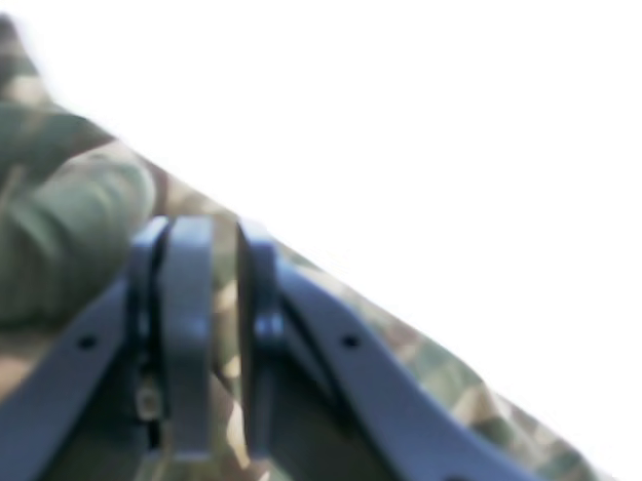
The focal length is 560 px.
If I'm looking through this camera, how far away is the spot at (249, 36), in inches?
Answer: approximately 10.8 in
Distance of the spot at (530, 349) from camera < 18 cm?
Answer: no
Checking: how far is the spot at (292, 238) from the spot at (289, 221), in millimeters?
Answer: approximately 8 mm
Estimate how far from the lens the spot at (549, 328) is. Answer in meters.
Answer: approximately 0.293 m
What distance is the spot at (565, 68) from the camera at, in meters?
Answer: approximately 0.327 m
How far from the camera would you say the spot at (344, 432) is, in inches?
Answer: approximately 2.8 in
